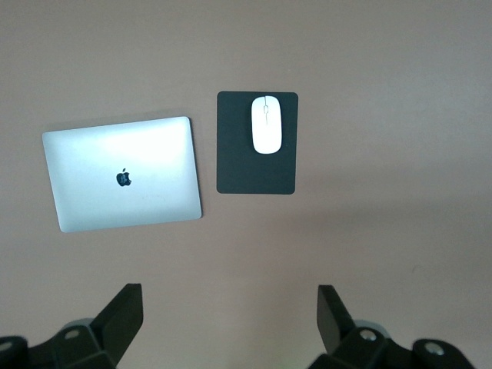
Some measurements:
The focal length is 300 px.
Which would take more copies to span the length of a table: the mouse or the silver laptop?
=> the mouse
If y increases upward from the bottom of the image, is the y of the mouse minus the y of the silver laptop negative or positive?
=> positive
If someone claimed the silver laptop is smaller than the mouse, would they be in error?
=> yes
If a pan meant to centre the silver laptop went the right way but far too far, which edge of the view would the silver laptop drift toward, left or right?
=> right
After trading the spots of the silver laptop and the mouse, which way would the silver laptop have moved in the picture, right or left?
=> right
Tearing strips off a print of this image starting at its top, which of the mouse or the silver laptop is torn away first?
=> the mouse
